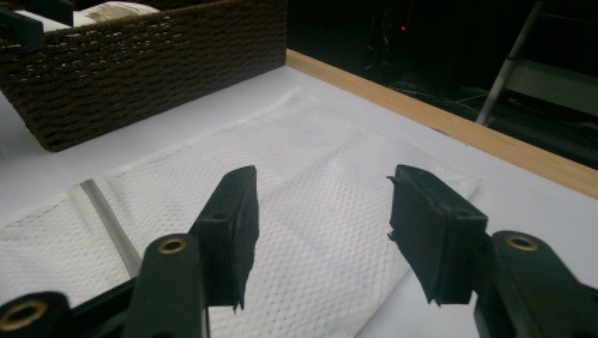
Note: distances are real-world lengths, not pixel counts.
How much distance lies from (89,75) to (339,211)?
0.994 feet

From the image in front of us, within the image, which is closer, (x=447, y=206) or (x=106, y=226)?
(x=447, y=206)

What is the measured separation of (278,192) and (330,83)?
29.7 centimetres

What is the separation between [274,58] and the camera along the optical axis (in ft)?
1.70

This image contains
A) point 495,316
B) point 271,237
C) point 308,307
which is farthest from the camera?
point 271,237

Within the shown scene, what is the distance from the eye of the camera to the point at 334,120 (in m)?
0.41

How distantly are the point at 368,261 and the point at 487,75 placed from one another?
1.84 meters

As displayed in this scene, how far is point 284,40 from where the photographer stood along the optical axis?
511 mm

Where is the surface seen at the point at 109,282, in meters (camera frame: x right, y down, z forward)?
(-0.141, 0.084, 0.227)

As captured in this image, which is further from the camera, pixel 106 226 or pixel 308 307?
pixel 106 226

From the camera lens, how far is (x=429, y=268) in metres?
0.08

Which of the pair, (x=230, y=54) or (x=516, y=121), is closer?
(x=230, y=54)

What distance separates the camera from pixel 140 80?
371 millimetres

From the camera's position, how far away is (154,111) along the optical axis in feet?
1.32

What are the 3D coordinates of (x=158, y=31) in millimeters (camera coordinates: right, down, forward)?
(-165, -164, 360)

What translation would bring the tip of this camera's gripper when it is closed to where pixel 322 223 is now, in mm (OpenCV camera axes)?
(13, 40, 165)

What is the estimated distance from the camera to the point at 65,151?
1.131 ft

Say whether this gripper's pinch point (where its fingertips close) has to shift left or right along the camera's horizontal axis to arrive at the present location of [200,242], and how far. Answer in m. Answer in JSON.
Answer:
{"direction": "left", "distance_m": 0.031}

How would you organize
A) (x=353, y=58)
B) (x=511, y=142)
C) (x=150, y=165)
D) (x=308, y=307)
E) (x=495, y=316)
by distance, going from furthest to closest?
1. (x=353, y=58)
2. (x=511, y=142)
3. (x=150, y=165)
4. (x=308, y=307)
5. (x=495, y=316)

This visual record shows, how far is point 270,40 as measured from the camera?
1.604 ft

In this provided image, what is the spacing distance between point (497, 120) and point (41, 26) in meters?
1.84

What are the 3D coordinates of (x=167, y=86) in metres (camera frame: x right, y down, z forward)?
(-0.172, -0.110, 0.401)

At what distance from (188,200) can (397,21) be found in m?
1.79

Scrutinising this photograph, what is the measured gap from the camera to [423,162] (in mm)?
346

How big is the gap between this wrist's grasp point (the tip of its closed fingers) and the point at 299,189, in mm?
196

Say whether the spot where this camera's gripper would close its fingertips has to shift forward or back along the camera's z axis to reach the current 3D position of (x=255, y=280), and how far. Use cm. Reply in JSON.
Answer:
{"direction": "forward", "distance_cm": 12.0}

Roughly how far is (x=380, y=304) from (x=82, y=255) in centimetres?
23.8
